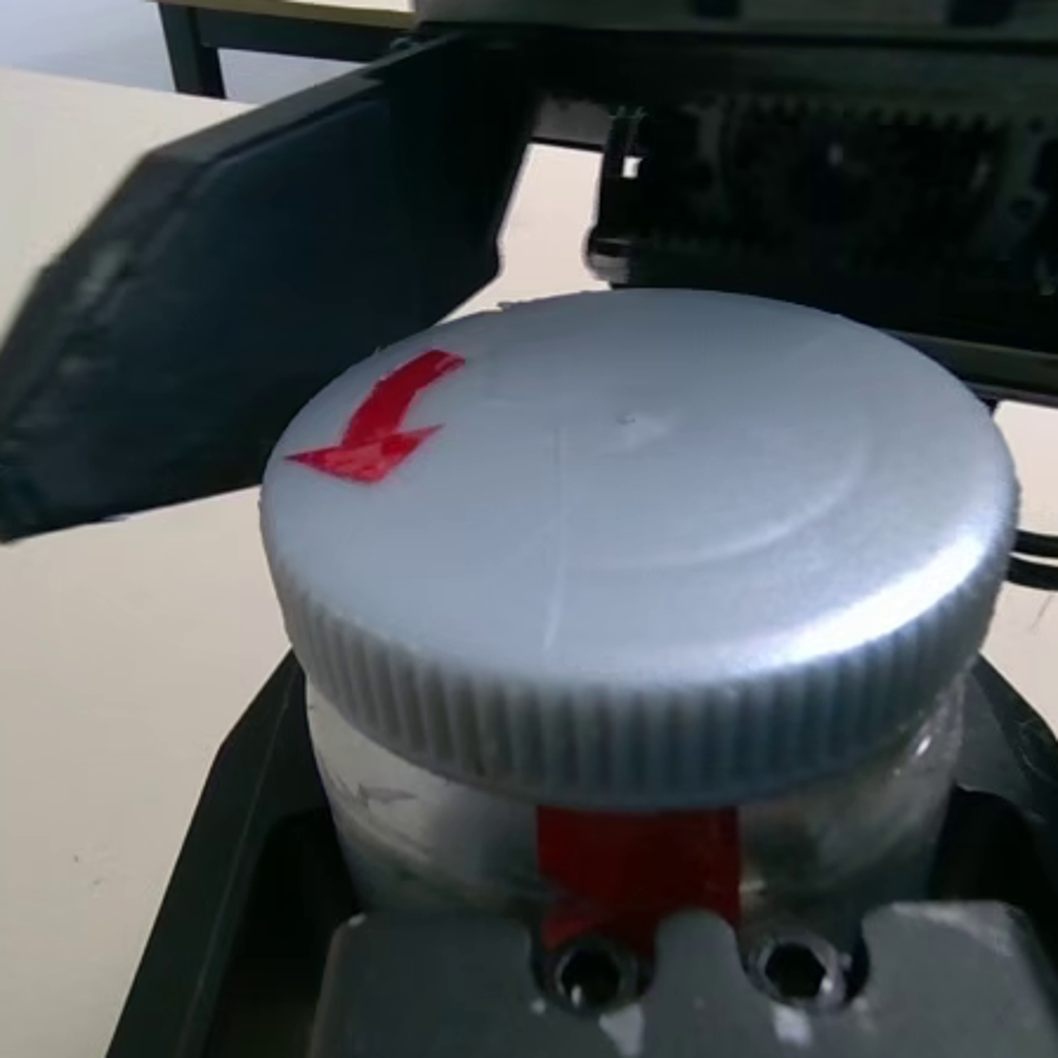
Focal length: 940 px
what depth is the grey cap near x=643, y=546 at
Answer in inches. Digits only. 2.5
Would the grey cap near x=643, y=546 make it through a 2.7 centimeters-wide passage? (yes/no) no
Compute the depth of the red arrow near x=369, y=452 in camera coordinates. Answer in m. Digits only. 0.075
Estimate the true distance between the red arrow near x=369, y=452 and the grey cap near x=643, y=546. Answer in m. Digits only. 0.025
